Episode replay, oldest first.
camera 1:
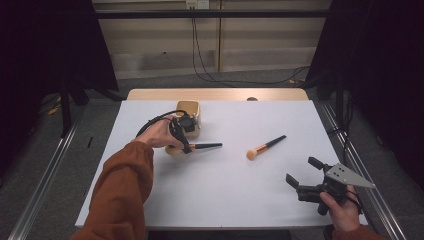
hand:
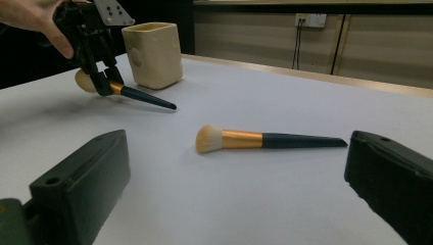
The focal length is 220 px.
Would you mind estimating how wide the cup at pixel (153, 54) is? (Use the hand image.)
9 cm

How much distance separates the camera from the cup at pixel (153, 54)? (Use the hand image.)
38 cm

